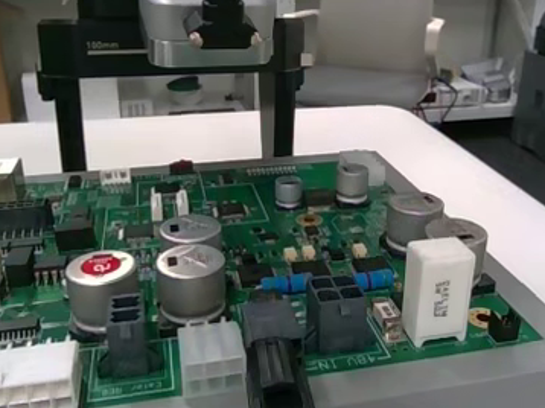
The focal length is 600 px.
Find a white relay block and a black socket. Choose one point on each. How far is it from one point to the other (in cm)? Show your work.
White relay block: pixel (439, 288), depth ≈ 14.1 cm
Black socket: pixel (270, 315), depth ≈ 13.9 cm
Gap across the image ≈ 4.0 cm
Depth gap = 14.1 - 13.9 = 0.2 cm
Distance = √(gap across the image² + depth gap²) = √(4.0² + 0.2²) = 4.0 cm
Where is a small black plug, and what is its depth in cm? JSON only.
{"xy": [276, 388], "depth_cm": 11.8}
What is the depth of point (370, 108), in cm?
94.0
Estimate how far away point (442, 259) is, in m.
0.14
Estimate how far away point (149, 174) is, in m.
0.26
